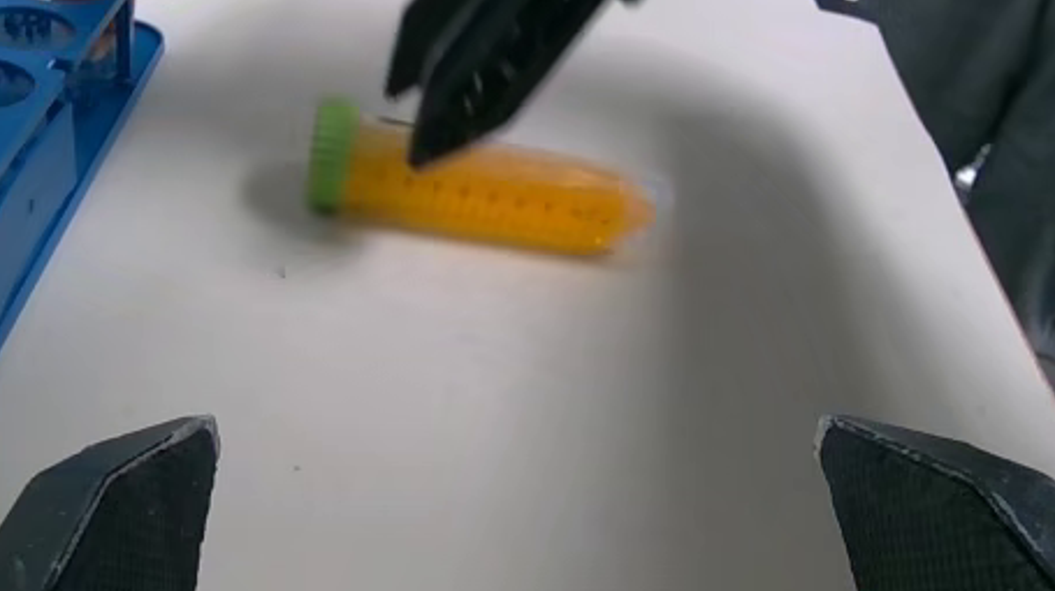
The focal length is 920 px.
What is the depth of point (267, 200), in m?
0.289
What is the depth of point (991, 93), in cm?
94.8
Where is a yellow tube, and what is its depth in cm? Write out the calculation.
Location: (490, 195)
Edges: (310, 151), (636, 233)
Size in pixels = sqrt((636 - 310)**2 + (233 - 151)**2) = 336 px
Real size ~ 10.5 cm
Depth = focal length * real size / size in pixels = 920 * 10.5 / 336 = 28.8 cm
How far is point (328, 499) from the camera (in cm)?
20.4
